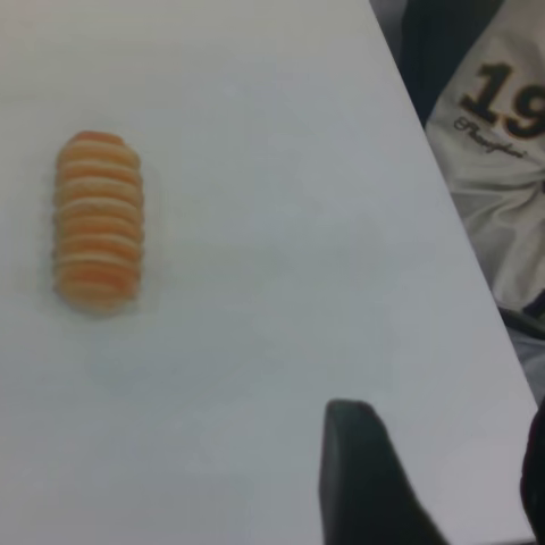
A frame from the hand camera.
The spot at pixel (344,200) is 0 millimeters above the table.
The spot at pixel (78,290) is 30 millimeters above the table.
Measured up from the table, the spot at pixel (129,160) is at 33 millimeters.
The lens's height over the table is 424 millimeters.
